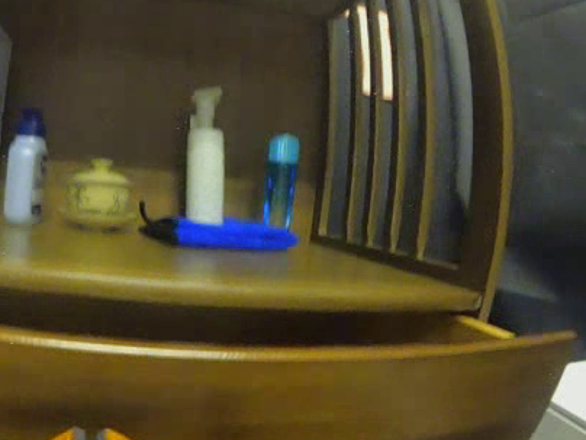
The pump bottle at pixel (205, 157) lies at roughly 53.0 centimeters from the camera.
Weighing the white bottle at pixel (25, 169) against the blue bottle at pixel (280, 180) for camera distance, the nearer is the white bottle.
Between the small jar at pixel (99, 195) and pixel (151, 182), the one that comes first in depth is the small jar at pixel (99, 195).
